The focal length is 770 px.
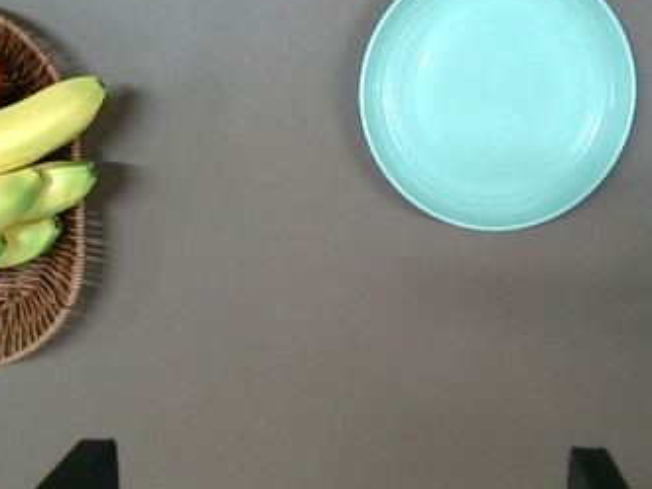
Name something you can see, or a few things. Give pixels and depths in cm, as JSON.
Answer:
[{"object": "mint-green plate", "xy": [497, 91], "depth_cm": 55.6}]

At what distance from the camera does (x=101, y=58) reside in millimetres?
583

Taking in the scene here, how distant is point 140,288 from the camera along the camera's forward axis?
24.52 inches

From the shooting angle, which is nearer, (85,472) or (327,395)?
(85,472)

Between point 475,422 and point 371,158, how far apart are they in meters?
0.231

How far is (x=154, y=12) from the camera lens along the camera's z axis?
1.874 ft

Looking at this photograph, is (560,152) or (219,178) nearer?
(560,152)

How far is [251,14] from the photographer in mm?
565

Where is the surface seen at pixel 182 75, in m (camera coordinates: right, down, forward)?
(-0.107, -0.127, 0.580)

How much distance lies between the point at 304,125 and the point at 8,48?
22.0cm

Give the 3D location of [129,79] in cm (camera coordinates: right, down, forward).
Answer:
(-14.8, -12.5, 58.5)

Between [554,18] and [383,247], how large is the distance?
0.214 m

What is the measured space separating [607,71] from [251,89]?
265 mm

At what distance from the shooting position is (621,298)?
587 mm

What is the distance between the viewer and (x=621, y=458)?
61.7 cm

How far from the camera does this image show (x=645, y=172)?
0.563m

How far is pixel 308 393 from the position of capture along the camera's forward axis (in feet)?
2.065

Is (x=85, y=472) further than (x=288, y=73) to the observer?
No
